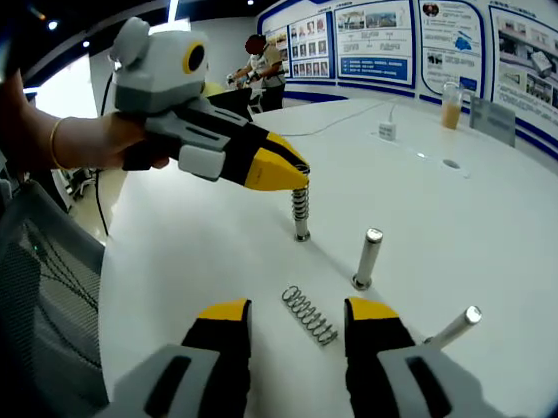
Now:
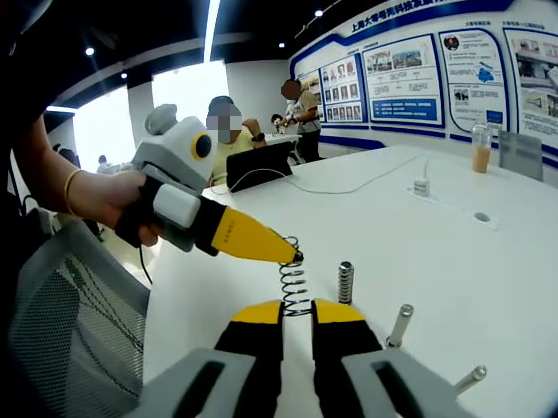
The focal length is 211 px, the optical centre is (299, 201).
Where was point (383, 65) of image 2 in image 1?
[355, 24]
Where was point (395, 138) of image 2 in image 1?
[362, 94]
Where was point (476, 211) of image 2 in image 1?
[445, 158]
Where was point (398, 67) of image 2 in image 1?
[371, 27]
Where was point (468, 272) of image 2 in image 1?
[440, 211]
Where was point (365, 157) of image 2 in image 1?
[329, 105]
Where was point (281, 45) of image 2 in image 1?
[250, 2]
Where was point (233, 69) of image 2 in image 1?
[198, 27]
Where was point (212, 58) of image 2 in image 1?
[177, 17]
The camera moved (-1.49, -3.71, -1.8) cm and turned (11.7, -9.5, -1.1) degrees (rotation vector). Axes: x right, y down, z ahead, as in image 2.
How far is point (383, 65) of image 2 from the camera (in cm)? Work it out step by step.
Match in image 1: (355, 24)
Lens distortion: too large to triangulate
Depth by eye: about 211.0 cm
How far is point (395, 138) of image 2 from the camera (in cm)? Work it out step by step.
Match in image 1: (362, 94)
Lens distortion: too large to triangulate
Depth by eye: about 244.4 cm
